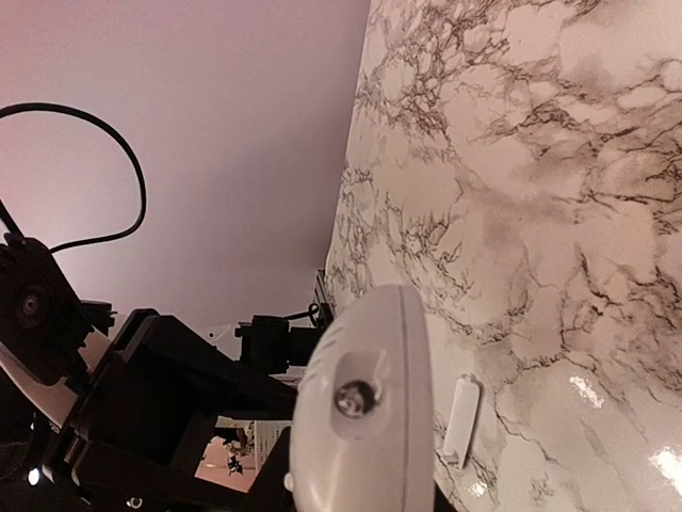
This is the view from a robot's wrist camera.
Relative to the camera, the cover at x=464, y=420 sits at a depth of 21 cm.
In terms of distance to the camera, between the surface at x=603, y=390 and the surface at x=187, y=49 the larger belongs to the surface at x=187, y=49.
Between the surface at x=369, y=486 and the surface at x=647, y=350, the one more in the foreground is the surface at x=369, y=486.
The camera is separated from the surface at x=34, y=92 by 53 cm.
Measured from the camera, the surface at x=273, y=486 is 6 cm away.
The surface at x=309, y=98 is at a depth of 63 cm.
